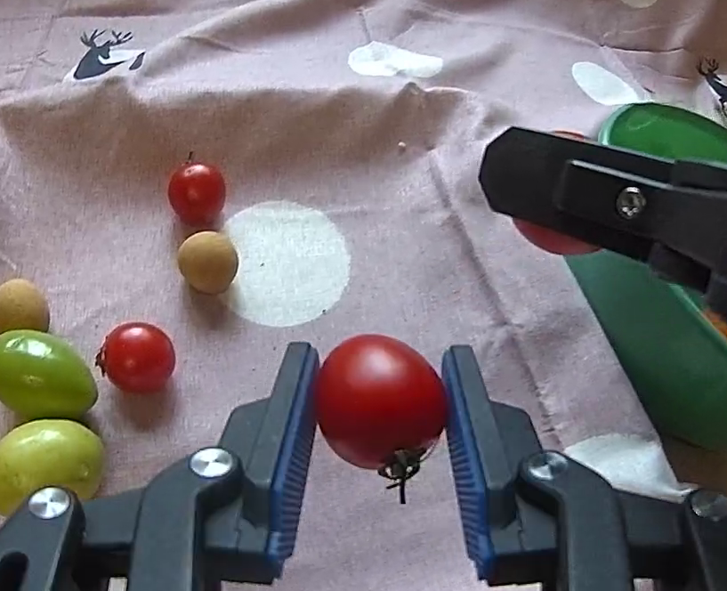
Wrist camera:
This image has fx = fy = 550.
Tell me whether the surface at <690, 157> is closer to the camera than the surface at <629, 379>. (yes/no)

No

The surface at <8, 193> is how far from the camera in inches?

8.6 in

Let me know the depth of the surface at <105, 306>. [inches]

8.7 in

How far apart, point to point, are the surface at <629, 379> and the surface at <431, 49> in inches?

11.2 in

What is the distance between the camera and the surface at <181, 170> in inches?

9.5 in

